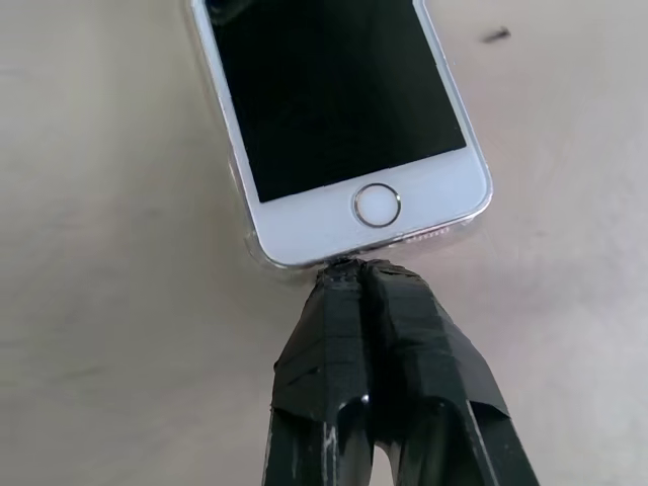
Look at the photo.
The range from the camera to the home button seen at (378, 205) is 3.9 inches.
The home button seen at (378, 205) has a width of 0.4 inches.
